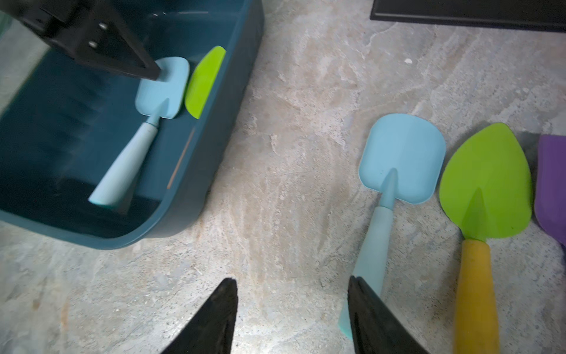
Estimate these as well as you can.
Question: If someone looks at a mirrored copy of this photo, which side, left or right, should they search for the dark teal storage box located at (69, 122)? Return JSON.
Answer: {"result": "right"}

Question: Scanning the gripper left-to-right across the camera view, does it line up with the glossy green shovel located at (486, 187) after or before crossing where it is now? Return JSON.
Answer: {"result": "after"}

Question: Relative to the glossy green shovel located at (486, 187), does the gripper go away from or toward it when sliding slightly left in the camera's view? Return JSON.
Answer: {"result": "away from"}

Question: To slide the pale blue shovel located at (405, 145) toward the centre of the photo, which side of it should you push on, right or left? Return JSON.
Answer: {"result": "right"}

